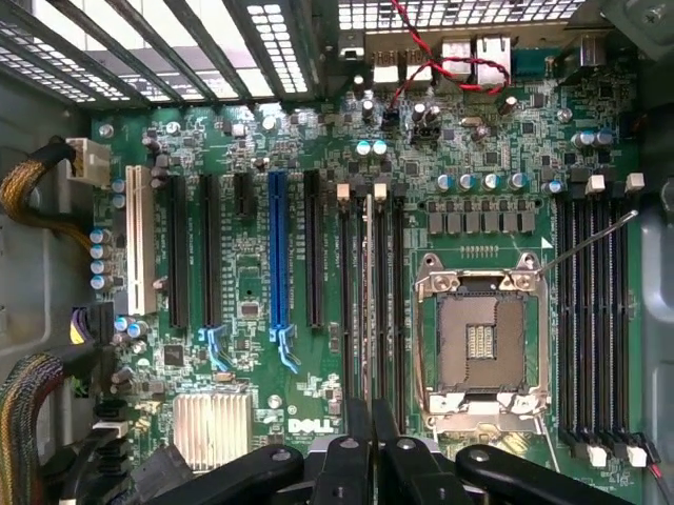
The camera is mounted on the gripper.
The 3D distance between pixel (72, 169) and pixel (467, 128) comes to 8.8 inches.
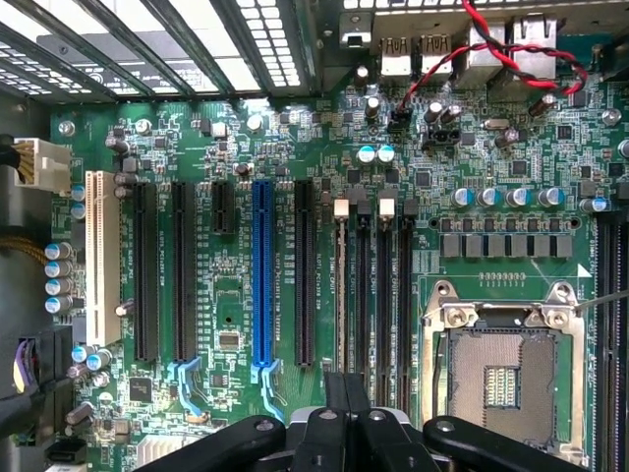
The 3D distance between pixel (351, 254) and pixel (188, 28) comes to 4.6 inches.
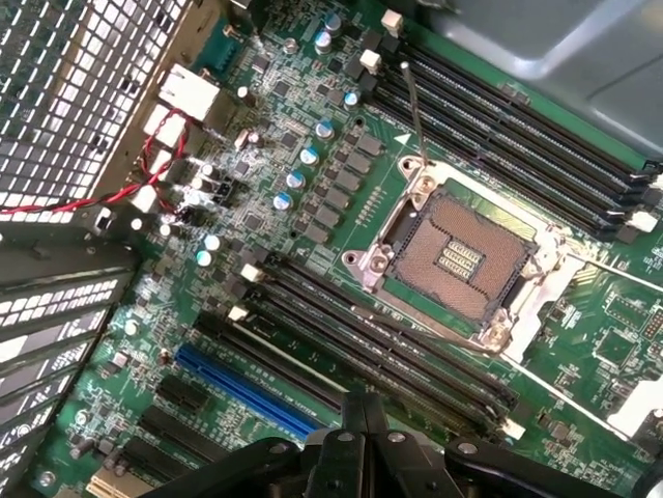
The 3D distance between pixel (246, 316) and pixel (362, 107) comes to 4.7 inches.
